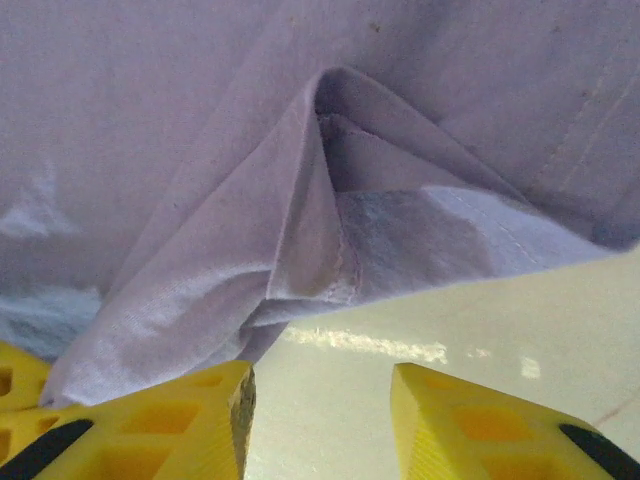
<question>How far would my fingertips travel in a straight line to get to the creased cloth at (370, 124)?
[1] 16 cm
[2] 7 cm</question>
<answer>2</answer>
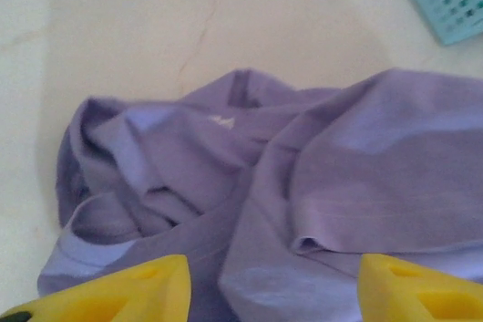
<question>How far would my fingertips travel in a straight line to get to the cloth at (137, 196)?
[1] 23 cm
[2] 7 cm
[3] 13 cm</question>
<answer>3</answer>
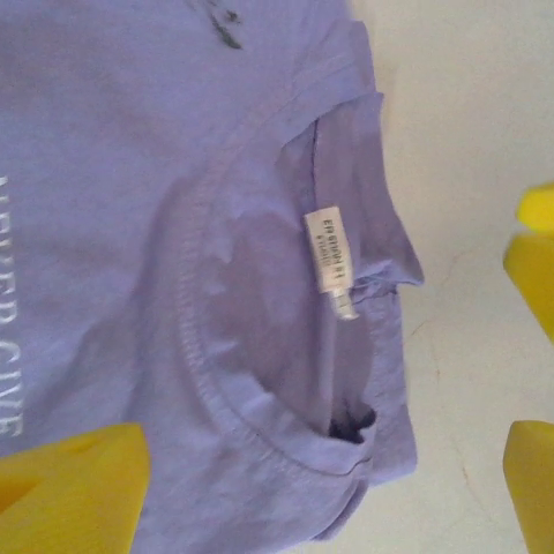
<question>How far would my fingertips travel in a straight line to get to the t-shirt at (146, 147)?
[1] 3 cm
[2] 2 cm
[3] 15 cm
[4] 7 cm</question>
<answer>3</answer>
